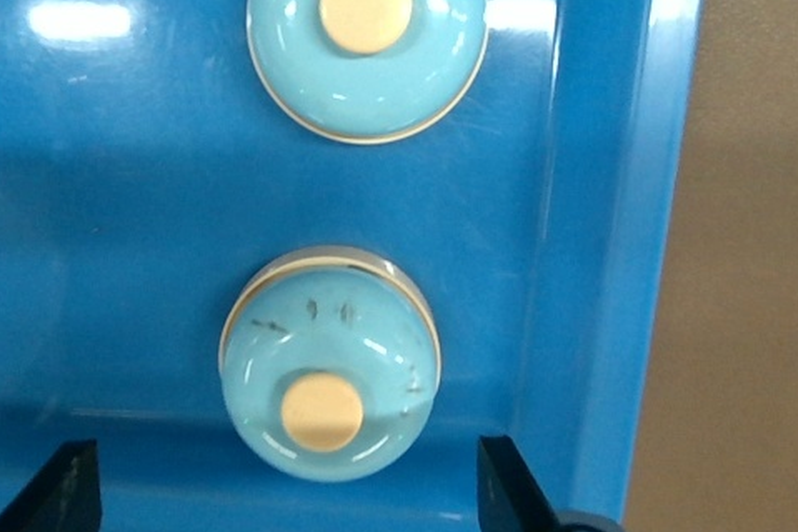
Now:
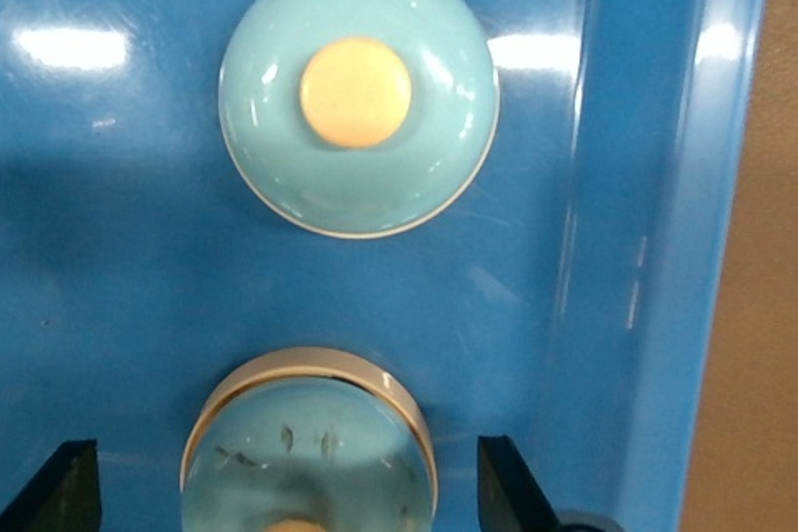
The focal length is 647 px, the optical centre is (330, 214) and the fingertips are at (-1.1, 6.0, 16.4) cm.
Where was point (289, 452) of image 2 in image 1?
[314, 320]
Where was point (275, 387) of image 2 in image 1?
[299, 274]
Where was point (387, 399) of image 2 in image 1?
[394, 283]
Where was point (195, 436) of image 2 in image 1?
[231, 319]
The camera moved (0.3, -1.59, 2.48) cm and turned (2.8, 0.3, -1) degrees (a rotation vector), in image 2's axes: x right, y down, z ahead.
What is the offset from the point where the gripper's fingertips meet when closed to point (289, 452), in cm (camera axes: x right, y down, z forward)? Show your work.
In image 1: (314, 320)
Lens distortion: small
Without the rotation = (314, 320) rotated by (-2.8, -0.3, 1) degrees = (308, 352)
Parallax in y = 352 - 452 = -100 px
Pixels from centre = 352 - 214 = 138 px
Depth = (focal length × move down - pixels from centre × move ahead) / parallax = (647 × (-1.59) - 138 × 2.48) / (-100) = (-1028.73 - 342.24) / (-100) = -1370.97 / (-100) = 13.7 cm
Right of the camera = (x - centre x) × depth / focal length = (289 - 330) × 13.7 / 647 = -0.9 cm
Down from the camera = (y - centre y) × depth / focal length = (452 - 214) × 13.7 / 647 = 5.0 cm
Offset = (right, down, depth) - fingertips = (-0.9, 5.0, 13.7) - (-1.1, 6.0, 16.4) = (0.2, -1.0, -2.7) cm
Is that point where the fingertips would close? maybe
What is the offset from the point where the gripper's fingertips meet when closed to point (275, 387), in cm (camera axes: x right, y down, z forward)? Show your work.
In image 1: (299, 274)
Lens distortion: small
Without the rotation = (299, 274) rotated by (-2.8, -0.3, 1) degrees = (294, 305)
Parallax in y = 305 - 387 = -82 px
Pixels from centre = 305 - 214 = 91 px
Depth = (focal length × move down - pixels from centre × move ahead) / parallax = (647 × (-1.59) - 91 × 2.48) / (-82) = (-1028.73 - 225.68) / (-82) = -1254.41 / (-82) = 15.3 cm
Right of the camera = (x - centre x) × depth / focal length = (275 - 330) × 15.3 / 647 = -1.3 cm
Down from the camera = (y - centre y) × depth / focal length = (387 - 214) × 15.3 / 647 = 4.1 cm
Offset = (right, down, depth) - fingertips = (-1.3, 4.1, 15.3) - (-1.1, 6.0, 16.4) = (-0.2, -1.9, -1.1) cm
Is that point where the fingertips would close? no
